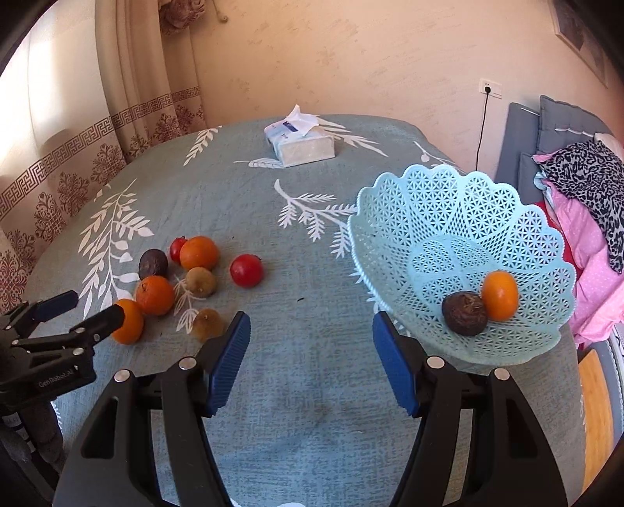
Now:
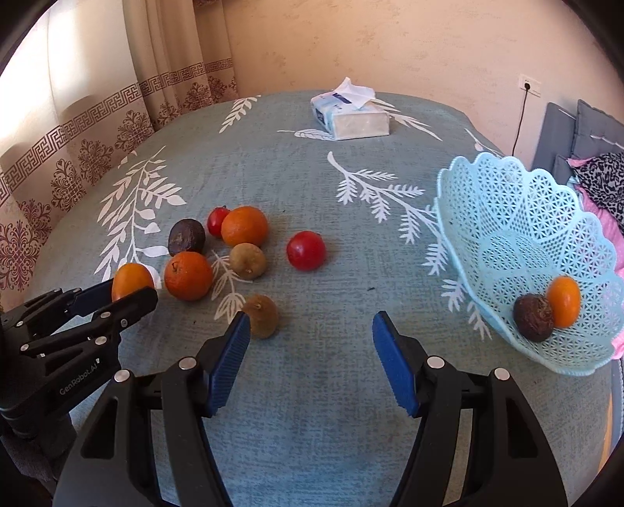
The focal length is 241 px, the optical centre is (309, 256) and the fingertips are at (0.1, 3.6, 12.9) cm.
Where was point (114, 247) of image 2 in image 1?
[94, 275]
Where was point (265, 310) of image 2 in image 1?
[211, 320]
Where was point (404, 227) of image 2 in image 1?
[336, 244]
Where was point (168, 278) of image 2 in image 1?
[138, 297]
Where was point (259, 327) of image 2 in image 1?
[207, 334]
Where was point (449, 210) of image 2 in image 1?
[373, 224]
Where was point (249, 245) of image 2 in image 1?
[200, 269]
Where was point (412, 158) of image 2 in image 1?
[352, 177]
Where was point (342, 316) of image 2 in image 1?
[276, 323]
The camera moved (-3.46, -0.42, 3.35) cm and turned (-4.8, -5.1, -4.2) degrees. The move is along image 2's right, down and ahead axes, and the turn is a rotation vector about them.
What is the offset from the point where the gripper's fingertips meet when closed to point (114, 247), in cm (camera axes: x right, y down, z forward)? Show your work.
Match in image 1: (94, 275)
Lens distortion: too large to triangulate
Depth by eye ≈ 22.2 cm
Right of the camera ≈ -23.8 cm
Down from the camera ≈ -1.0 cm
From the fingertips = (right, down, depth) − fingertips = (-23.8, -1.0, 22.2) − (0.1, 3.6, 12.9) = (-23.9, -4.6, 9.3) cm
Would closing now pinch that exact spot? no
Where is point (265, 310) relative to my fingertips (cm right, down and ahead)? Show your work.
Match in image 1: (211, 320)
Lens distortion: too large to triangulate
Depth by eye ≈ 14.1 cm
Right of the camera = (x − centre x) × depth / focal length = (265 − 309) × 14.1 / 241 = -2.6 cm
Down from the camera = (y − centre y) × depth / focal length = (310 − 256) × 14.1 / 241 = 3.2 cm
From the fingertips = (right, down, depth) − fingertips = (-2.6, 3.2, 14.1) − (0.1, 3.6, 12.9) = (-2.7, -0.4, 1.2) cm
Would closing now pinch that exact spot? maybe
